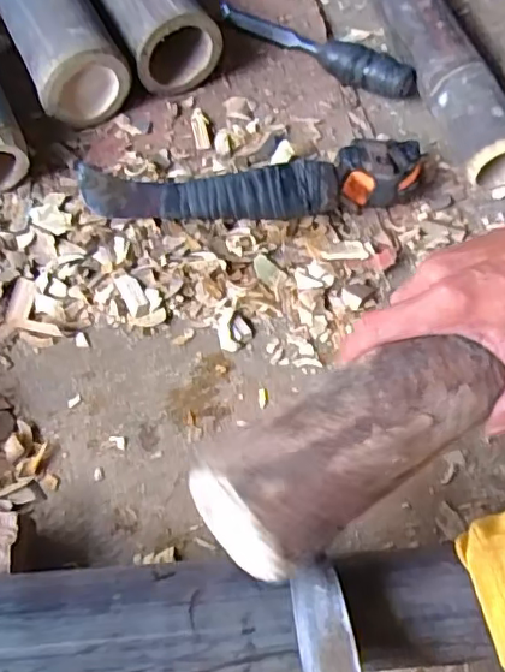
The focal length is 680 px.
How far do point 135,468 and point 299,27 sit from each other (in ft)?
1.53

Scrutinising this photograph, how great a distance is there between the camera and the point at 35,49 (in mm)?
532

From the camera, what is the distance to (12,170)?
515 mm

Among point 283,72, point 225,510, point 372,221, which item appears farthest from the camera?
point 283,72

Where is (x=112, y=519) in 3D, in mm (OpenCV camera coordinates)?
(-89, 116, 437)

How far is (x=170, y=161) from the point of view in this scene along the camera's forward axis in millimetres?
565

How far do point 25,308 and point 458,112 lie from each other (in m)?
0.39

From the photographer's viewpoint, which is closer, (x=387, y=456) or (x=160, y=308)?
(x=387, y=456)

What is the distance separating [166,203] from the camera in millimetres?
522

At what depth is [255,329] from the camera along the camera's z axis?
51.0cm

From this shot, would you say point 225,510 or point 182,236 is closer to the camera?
point 225,510

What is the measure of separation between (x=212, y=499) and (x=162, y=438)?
14.2cm

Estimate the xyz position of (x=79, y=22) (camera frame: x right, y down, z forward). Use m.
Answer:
(-0.139, -0.253, 0.529)

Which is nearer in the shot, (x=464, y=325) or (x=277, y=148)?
(x=464, y=325)

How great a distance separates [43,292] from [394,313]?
26.6 centimetres

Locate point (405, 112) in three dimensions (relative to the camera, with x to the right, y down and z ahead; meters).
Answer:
(0.142, -0.208, 0.636)

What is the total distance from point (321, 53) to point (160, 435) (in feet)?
1.30

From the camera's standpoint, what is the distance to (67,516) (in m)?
0.43

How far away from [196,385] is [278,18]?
40.4 centimetres

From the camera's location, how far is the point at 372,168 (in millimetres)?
553

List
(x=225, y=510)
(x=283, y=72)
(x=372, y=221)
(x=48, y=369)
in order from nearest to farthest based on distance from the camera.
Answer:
(x=225, y=510) → (x=48, y=369) → (x=372, y=221) → (x=283, y=72)

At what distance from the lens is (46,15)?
0.52 m

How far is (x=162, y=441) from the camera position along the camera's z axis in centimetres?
46.3
